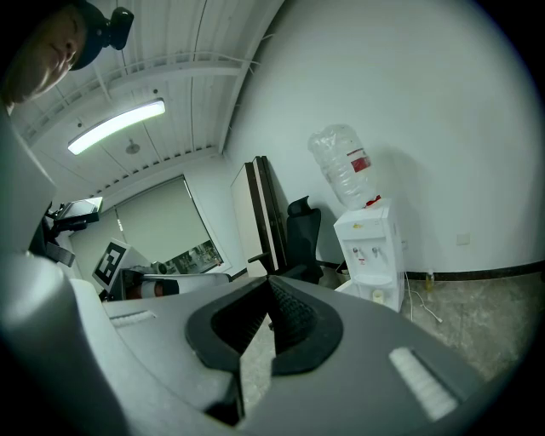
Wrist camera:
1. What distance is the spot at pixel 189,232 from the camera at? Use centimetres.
231.5 centimetres
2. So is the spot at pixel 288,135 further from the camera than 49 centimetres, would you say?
yes
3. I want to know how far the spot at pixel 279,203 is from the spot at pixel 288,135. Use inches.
33.7 inches
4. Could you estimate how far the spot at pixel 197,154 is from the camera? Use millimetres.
2384 millimetres
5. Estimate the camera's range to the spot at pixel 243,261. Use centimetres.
250.3 centimetres
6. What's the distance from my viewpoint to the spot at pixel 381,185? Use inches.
28.9 inches
